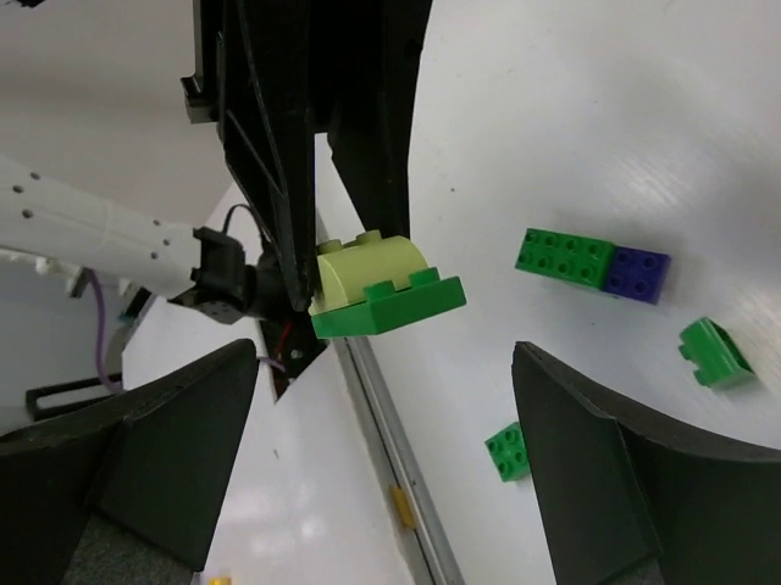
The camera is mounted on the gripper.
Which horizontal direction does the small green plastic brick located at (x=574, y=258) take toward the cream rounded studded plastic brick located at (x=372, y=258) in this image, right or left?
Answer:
left
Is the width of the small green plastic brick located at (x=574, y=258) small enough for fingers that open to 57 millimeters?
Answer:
yes
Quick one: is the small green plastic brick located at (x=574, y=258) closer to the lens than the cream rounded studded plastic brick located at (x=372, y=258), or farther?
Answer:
farther
